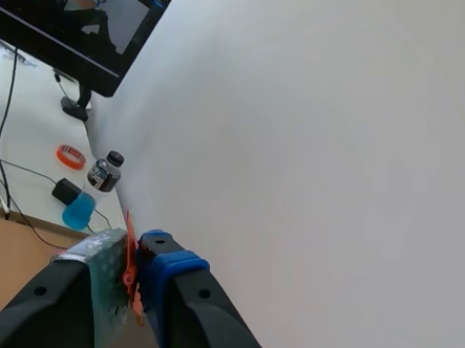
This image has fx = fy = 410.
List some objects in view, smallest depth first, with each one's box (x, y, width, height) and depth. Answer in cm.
clear plastic bottle: [62, 151, 62, 79], 95.3 cm
black power adapter: [52, 178, 29, 27], 106.1 cm

